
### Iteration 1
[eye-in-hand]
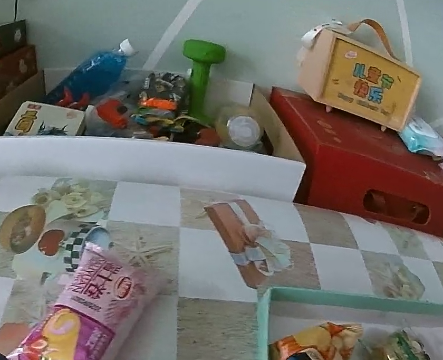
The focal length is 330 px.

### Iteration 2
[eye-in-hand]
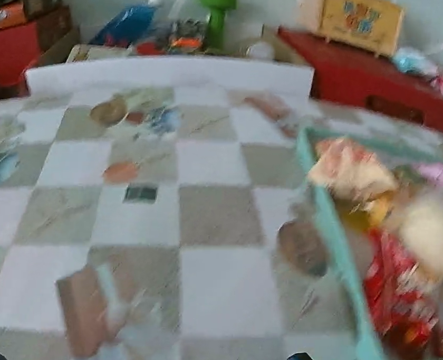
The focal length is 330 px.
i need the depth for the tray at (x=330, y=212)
About 227 millimeters.

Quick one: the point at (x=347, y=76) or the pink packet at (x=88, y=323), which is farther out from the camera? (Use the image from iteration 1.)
The point at (x=347, y=76).

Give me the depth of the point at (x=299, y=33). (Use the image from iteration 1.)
About 570 millimeters.

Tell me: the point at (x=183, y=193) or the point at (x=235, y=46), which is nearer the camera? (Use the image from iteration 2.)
The point at (x=183, y=193).

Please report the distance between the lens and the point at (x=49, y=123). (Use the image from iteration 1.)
About 407 millimeters.

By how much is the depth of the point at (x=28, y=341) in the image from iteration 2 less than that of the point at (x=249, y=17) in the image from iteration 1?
408 millimeters.

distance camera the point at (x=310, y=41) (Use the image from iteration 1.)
About 537 millimeters.

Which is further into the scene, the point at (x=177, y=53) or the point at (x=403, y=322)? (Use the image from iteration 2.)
The point at (x=177, y=53).

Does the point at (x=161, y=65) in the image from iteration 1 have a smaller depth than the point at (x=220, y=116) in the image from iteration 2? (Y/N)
N.

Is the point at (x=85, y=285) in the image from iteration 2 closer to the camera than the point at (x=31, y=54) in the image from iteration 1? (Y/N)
Y.

